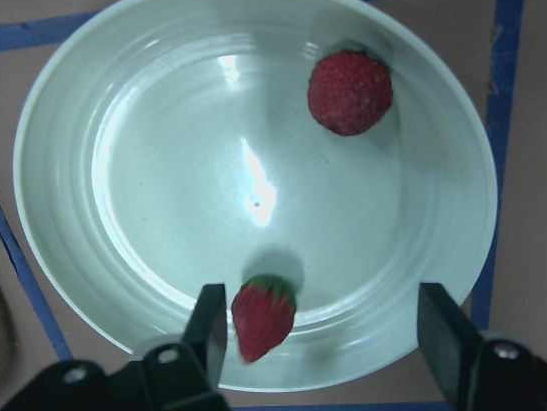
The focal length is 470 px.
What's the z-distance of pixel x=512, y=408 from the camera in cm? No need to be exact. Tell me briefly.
8cm from the camera.
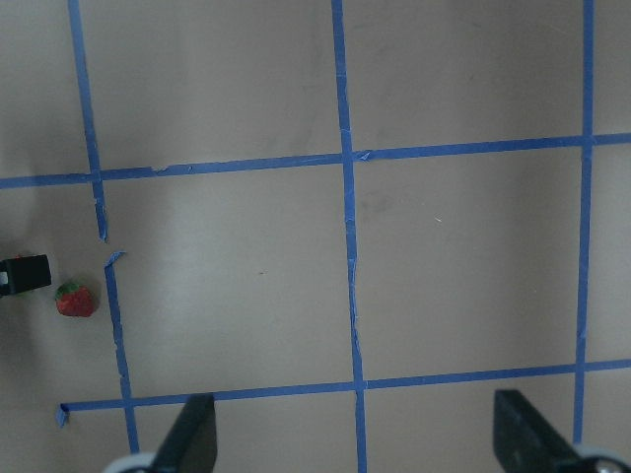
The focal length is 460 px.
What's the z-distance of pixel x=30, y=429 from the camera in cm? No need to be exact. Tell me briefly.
49cm from the camera.
